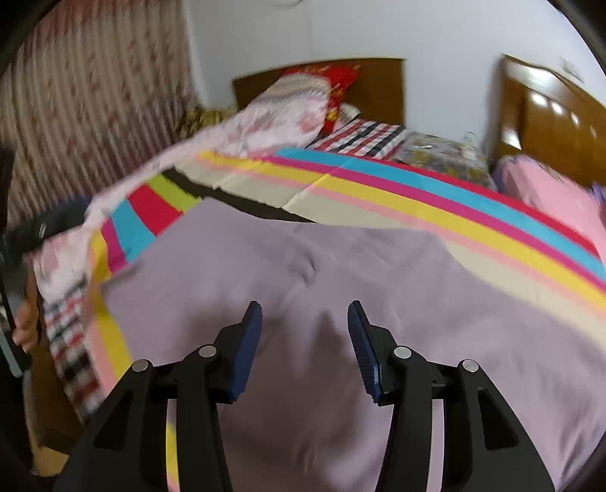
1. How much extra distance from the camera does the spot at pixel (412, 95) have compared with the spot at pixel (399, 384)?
1.040 m
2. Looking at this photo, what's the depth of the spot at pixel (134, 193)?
0.490 m
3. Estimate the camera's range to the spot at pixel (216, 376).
0.066 m
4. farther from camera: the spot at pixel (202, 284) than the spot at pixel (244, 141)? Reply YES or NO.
NO
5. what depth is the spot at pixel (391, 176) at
0.394 m
